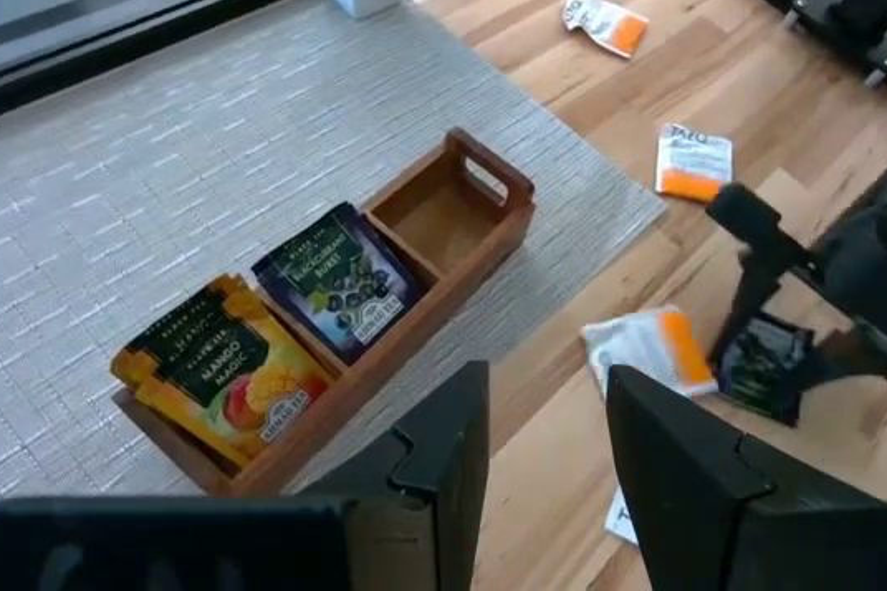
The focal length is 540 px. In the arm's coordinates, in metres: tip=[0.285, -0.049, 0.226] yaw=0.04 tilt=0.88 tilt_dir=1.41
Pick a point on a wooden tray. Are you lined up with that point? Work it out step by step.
Wooden tray: pixel (452, 209)
Spot straight below the gripper: (439, 522)
Gap right in the picture ≈ -0.005 m (as if seen from straight overhead; perspective puts the point's pixel right of the landing spot)
Gap up in the picture ≈ 0.208 m
Picture right, in the arm's axes = (cos(yaw), sin(yaw)) = (cos(0.04), sin(0.04)) = (0.999, 0.040)
Picture up, in the arm's axes = (-sin(yaw), cos(yaw)) = (-0.040, 0.999)
Move = gap right × picture right + gap up × picture up = -0.005 × (0.999, 0.040) + 0.208 × (-0.040, 0.999) = (-0.013, 0.208) m
Goal = tip + move = (0.285, -0.049) + (-0.013, 0.208) = (0.272, 0.159) m
Length of the move = √((-0.013)² + 0.208²) = 0.208 m
Lined up (within 0.02 m)? 0.208 ≥ 0.02, so no
